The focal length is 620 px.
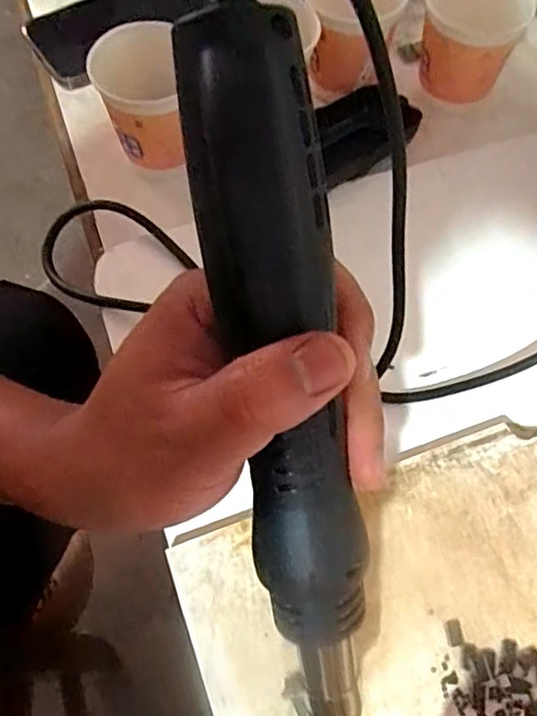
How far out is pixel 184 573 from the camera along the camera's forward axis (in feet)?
0.947

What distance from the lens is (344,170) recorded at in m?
0.402

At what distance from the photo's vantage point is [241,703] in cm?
26.5

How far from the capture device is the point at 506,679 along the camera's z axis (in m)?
0.271

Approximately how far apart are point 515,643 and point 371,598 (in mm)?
67

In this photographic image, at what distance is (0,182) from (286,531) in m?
1.298

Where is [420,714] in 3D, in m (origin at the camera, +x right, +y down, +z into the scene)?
(0.066, 0.154, 0.265)

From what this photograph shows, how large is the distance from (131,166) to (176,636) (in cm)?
74.6

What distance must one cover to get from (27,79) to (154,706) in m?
1.306

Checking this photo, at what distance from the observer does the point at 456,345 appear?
357 millimetres

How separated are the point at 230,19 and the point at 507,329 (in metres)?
0.269

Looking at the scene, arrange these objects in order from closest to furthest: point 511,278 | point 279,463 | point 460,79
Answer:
point 279,463 → point 511,278 → point 460,79

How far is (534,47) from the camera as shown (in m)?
0.488

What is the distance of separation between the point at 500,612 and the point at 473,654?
23 millimetres

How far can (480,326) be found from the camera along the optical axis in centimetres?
36.5

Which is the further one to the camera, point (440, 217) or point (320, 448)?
point (440, 217)

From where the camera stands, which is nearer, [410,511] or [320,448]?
[320,448]

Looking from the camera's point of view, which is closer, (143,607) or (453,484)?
(453,484)

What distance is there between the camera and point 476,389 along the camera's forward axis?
340 millimetres

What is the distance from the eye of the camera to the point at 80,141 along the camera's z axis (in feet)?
1.460

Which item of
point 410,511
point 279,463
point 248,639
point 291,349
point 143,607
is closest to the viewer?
point 291,349

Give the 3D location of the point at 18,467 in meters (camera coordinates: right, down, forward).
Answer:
(-0.093, 0.041, 0.234)

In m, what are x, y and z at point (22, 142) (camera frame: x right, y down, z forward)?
(-0.521, -0.455, 1.339)
